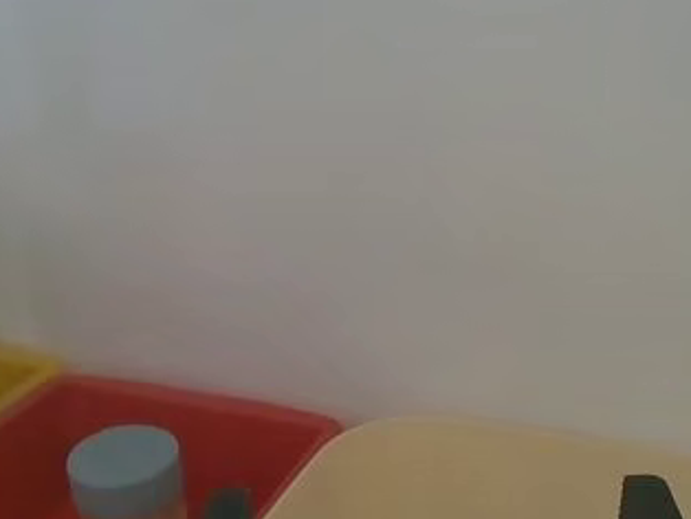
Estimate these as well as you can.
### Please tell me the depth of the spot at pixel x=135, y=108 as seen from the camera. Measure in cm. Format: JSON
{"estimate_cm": 45.8}

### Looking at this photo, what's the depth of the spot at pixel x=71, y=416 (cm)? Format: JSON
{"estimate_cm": 49.1}

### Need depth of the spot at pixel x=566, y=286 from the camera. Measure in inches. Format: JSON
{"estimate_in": 16.0}

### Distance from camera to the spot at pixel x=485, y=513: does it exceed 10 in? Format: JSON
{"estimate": true}

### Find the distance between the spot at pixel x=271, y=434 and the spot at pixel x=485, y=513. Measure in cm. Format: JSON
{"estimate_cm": 11.7}

